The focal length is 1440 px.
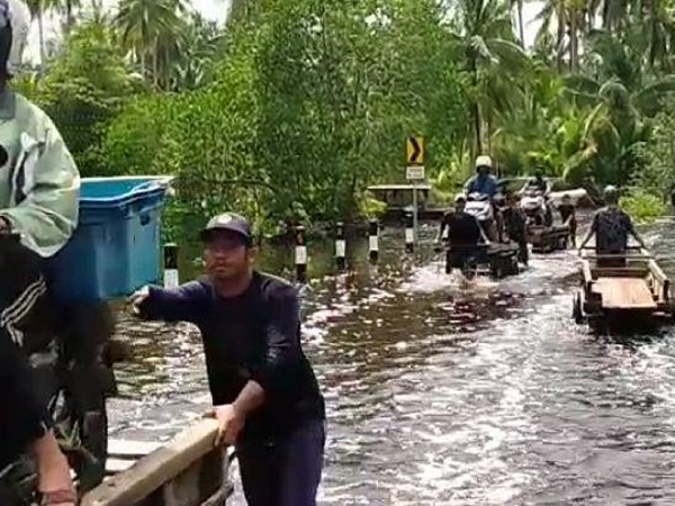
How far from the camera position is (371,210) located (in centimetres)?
3577

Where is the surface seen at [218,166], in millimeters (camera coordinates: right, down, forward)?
(-2334, -1693, 28277)

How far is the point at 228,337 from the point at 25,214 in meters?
1.99

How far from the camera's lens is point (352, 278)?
2159 centimetres

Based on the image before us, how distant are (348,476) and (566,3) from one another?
55974 mm

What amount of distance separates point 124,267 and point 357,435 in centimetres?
534

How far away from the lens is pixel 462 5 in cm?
5124

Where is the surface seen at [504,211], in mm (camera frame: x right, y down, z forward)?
(2687, -661, 23206)

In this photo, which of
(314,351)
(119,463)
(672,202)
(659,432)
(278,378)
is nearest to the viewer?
(278,378)

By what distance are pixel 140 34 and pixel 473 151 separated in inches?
846

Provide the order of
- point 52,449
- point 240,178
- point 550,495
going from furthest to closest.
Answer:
point 240,178 → point 550,495 → point 52,449

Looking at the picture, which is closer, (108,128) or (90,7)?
(108,128)

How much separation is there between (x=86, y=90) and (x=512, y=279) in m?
19.8

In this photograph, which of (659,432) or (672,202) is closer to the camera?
(659,432)

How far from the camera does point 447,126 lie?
34.8 m

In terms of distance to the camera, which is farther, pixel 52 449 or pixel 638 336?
pixel 638 336

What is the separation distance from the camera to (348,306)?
1805 cm

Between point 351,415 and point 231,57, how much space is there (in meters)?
20.7

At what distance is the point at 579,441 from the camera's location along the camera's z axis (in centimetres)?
1004

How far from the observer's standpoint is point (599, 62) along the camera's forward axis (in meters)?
56.0

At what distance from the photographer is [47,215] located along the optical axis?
3.10m

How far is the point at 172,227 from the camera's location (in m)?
23.8

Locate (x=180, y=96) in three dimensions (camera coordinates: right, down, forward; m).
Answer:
(-3.35, -3.35, 30.67)
